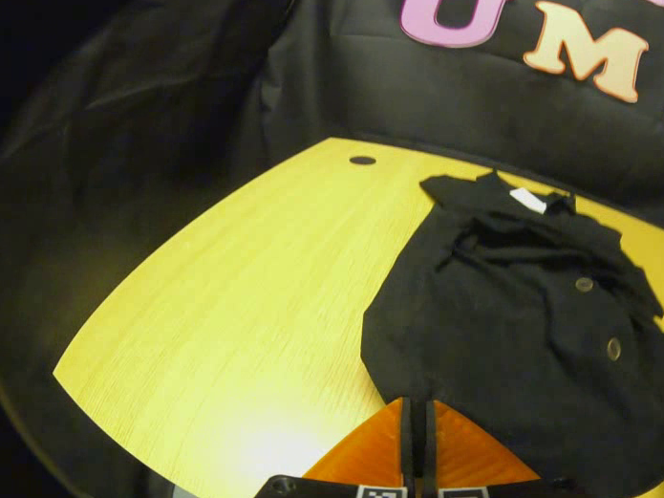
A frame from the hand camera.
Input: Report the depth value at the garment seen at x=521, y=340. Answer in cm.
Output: Approx. 19.6cm.
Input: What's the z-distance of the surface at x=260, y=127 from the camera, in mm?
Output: Approx. 858mm.
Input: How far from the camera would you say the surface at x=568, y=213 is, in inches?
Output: Approx. 13.0in.
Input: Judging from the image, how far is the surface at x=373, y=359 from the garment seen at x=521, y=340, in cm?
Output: Approx. 12.3cm.
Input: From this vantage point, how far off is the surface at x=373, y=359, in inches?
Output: Approx. 7.6in.
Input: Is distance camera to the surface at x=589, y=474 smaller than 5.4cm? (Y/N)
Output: N.
